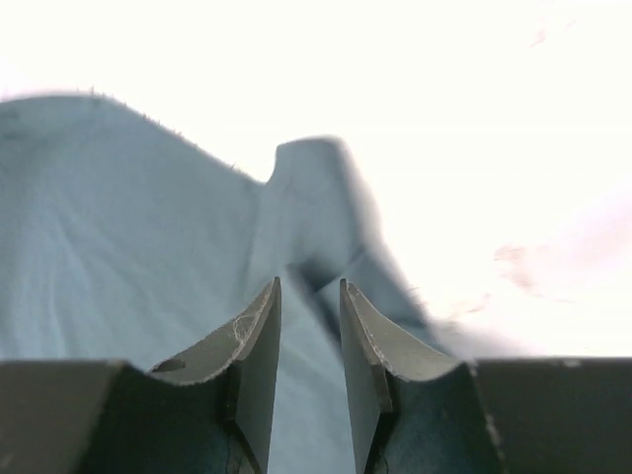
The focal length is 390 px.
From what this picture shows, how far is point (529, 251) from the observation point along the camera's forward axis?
20.2 cm

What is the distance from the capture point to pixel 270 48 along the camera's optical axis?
26.3 cm

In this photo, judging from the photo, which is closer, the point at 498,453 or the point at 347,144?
the point at 498,453

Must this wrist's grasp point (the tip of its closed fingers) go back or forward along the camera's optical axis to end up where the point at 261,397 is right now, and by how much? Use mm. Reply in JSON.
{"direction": "back", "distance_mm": 58}

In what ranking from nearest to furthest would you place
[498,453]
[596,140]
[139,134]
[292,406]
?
[498,453] → [596,140] → [292,406] → [139,134]

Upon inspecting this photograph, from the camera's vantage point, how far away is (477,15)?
0.676ft

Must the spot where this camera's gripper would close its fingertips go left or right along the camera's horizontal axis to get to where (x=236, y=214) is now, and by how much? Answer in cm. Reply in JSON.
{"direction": "left", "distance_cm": 5.5}

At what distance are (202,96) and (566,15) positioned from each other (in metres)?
0.232

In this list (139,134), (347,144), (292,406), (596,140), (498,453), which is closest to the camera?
(498,453)

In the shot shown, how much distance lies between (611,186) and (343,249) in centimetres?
14.5

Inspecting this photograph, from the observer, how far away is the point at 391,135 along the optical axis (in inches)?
9.07

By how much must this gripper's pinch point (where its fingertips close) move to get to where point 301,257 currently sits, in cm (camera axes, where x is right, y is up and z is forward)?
(-0.7, 0.8, 11.1)

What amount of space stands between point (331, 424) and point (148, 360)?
174 millimetres

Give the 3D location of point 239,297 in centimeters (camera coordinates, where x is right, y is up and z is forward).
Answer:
(-5.6, -4.5, 28.8)

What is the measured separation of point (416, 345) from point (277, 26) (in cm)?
24.4

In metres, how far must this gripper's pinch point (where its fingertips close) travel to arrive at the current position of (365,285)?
0.100

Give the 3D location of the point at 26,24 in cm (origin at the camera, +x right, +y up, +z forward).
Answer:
(-28.7, 21.3, 38.2)

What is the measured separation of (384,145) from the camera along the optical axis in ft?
0.763

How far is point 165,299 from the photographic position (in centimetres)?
32.1

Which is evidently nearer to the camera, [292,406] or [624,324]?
[624,324]

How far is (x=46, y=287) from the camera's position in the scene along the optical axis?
39.5 centimetres

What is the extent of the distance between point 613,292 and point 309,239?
0.168 meters

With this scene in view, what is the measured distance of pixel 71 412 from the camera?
31 mm

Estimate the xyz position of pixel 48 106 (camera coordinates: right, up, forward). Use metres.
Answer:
(-0.261, 0.129, 0.375)

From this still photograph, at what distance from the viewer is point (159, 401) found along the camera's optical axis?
41 mm

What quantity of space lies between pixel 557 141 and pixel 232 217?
20.8 cm

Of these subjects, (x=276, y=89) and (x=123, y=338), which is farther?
(x=123, y=338)
